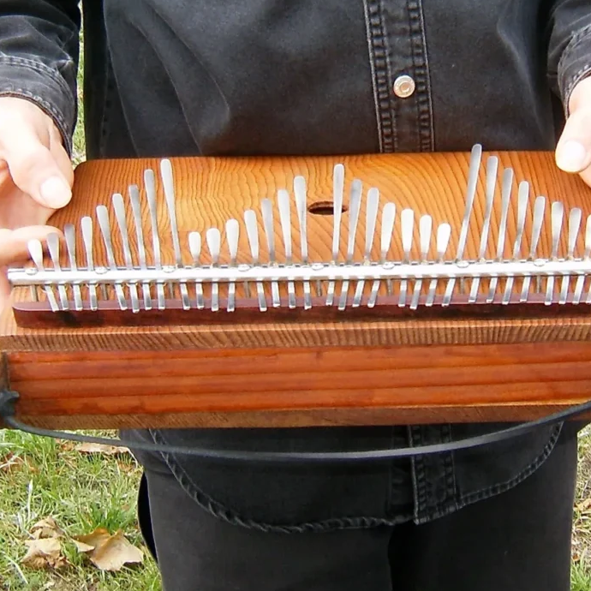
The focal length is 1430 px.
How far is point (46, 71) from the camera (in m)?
0.95
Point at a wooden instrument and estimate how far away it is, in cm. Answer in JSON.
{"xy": [324, 293], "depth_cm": 82.7}
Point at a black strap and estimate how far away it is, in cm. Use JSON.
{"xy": [480, 439], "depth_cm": 85.3}
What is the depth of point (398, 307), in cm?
81.8
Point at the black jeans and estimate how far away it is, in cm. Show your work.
Pixel: (372, 558)
Opposite edges: (154, 552), (568, 544)
Size in the image = sqrt((568 - 154)**2 + (552 - 544)**2) = 414 px
Real size ~ 29.5 cm
Depth = focal length * real size / size in the image = 1430 * 29.5 / 414 = 101.9 cm
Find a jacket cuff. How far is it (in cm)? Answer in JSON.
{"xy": [15, 86], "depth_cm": 92.4}
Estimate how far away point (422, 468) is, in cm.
96.2
